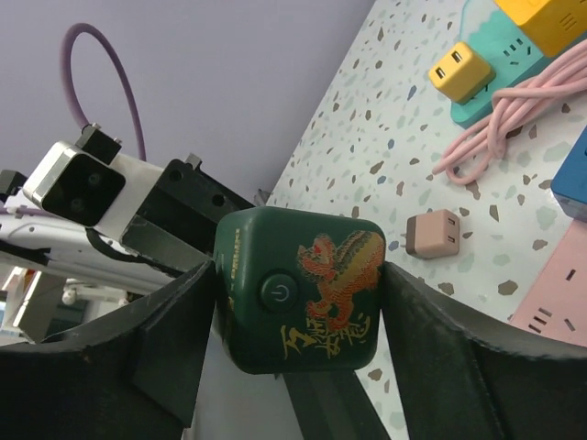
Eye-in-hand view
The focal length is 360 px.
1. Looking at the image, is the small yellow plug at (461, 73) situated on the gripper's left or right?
right
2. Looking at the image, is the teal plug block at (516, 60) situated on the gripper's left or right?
right
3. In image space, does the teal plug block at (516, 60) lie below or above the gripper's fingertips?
above
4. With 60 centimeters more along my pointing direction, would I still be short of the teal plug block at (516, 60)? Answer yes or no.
no
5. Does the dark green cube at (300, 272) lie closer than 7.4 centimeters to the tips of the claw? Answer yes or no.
yes
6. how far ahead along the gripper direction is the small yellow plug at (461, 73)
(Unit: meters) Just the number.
0.22
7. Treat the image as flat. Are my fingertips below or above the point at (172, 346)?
above
